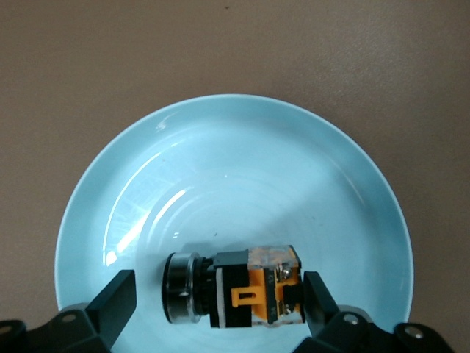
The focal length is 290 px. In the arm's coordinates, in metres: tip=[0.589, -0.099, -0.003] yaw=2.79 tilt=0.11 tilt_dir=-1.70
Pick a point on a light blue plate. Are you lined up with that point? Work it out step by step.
Light blue plate: pixel (213, 174)
Where the gripper would land: (219, 287)
Error right in the picture ~ -0.003 m
Error up in the picture ~ 0.065 m
Picture right, in the arm's axes = (cos(yaw), sin(yaw)) = (cos(2.79), sin(2.79)) = (-0.939, 0.344)
Picture up, in the arm's axes = (-sin(yaw), cos(yaw)) = (-0.344, -0.939)
Move = error right * picture right + error up * picture up = -0.003 * (-0.939, 0.344) + 0.065 * (-0.344, -0.939) = (-0.020, -0.062) m
Goal = tip + move = (0.589, -0.099) + (-0.020, -0.062) = (0.569, -0.161) m
Length of the move = sqrt((-0.020)**2 + (-0.062)**2) = 0.065 m
Lined up (within 0.02 m)? 0.065 >= 0.02, so no
